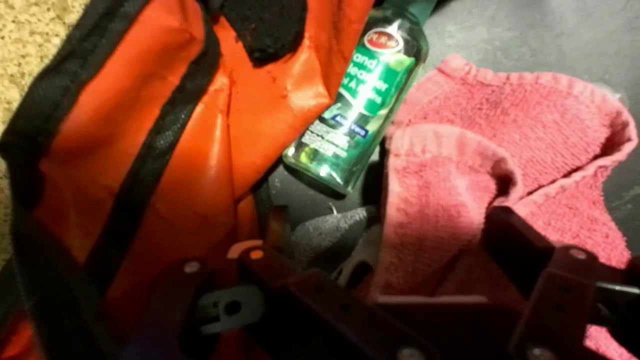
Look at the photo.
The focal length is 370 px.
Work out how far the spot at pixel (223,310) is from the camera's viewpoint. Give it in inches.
About 4.4 in.

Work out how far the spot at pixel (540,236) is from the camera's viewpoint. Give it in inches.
About 5.1 in.

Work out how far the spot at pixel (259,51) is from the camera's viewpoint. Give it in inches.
About 6.2 in.

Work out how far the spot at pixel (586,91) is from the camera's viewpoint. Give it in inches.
About 6.4 in.

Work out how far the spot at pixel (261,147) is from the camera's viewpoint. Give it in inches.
About 6.5 in.

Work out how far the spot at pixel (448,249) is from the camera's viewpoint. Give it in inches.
About 6.0 in.

